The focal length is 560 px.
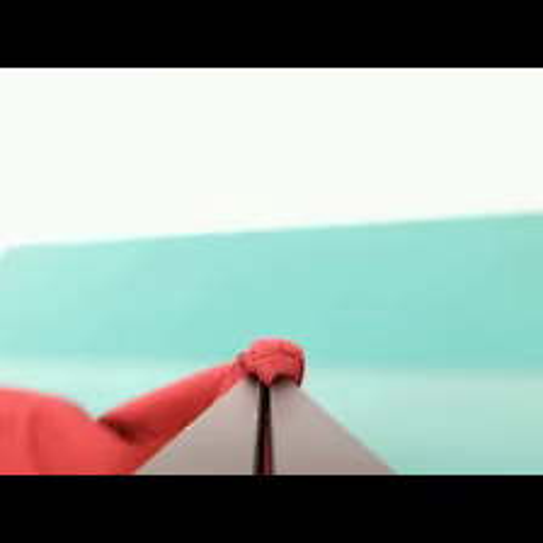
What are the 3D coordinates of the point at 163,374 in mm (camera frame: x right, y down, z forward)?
(-111, 112, 855)

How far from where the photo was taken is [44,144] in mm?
899

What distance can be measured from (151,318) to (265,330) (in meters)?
0.192

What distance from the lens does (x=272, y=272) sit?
85.1 cm

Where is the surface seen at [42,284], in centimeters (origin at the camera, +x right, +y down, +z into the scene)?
(-33.7, -2.9, 96.8)

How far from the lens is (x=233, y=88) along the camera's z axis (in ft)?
2.571

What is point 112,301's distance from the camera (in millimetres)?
930

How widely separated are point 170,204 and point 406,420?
478 millimetres

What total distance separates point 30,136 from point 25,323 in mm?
317

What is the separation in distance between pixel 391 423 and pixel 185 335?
1.148 feet

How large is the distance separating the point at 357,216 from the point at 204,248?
241mm

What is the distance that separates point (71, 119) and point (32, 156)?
10.0 centimetres

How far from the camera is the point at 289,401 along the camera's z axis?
0.139 metres

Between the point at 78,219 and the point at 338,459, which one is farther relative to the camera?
the point at 78,219

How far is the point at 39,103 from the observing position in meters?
0.869

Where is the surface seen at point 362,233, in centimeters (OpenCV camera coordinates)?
(18.4, -9.9, 80.9)

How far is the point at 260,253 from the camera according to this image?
0.856 metres

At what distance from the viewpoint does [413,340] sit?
0.774 meters

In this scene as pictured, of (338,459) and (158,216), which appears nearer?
(338,459)

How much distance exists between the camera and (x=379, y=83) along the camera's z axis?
734mm
